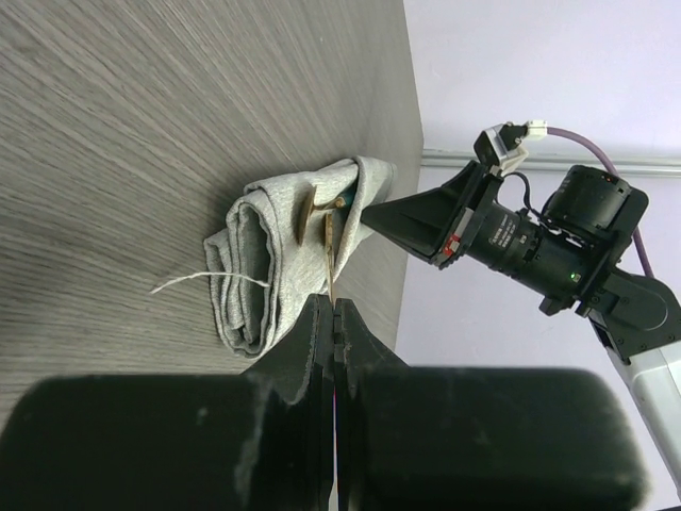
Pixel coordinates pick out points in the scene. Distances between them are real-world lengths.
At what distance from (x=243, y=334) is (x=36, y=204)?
0.122 metres

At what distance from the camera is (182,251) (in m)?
0.185

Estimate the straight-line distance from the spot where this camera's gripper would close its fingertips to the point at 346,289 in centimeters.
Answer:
29.0

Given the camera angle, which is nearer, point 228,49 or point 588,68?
point 228,49

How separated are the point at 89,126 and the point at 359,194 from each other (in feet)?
0.781

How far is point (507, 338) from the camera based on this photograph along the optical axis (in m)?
0.790

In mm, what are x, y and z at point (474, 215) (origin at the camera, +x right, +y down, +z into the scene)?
(118, -38, 373)

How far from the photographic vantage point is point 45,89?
12.0cm

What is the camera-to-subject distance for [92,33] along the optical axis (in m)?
0.132

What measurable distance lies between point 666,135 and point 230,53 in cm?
84.3

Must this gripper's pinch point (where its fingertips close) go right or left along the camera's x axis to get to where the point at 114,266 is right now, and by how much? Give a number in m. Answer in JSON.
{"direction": "left", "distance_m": 0.079}

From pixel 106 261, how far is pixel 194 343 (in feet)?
0.220

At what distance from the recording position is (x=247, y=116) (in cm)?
22.5

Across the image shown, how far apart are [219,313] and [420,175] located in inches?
31.33

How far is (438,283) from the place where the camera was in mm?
852

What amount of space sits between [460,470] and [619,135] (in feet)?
3.032

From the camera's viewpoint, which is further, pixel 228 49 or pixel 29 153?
pixel 228 49

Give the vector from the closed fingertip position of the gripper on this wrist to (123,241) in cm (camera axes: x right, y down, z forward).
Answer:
(-7.7, -2.4, 0.3)

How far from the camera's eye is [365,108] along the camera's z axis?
0.446 m

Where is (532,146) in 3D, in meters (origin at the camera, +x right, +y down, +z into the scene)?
(0.390, -0.227, 0.847)

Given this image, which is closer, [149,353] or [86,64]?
[86,64]

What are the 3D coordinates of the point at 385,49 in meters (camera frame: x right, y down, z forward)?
(0.054, -0.257, 0.512)

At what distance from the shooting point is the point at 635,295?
0.351 metres

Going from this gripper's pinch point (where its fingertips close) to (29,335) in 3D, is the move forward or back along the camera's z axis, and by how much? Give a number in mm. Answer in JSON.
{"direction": "back", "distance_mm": 27}

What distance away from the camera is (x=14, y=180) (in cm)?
11.4

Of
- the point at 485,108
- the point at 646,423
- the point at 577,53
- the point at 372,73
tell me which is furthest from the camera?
the point at 485,108

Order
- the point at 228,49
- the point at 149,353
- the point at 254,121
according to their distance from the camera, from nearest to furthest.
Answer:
1. the point at 149,353
2. the point at 228,49
3. the point at 254,121
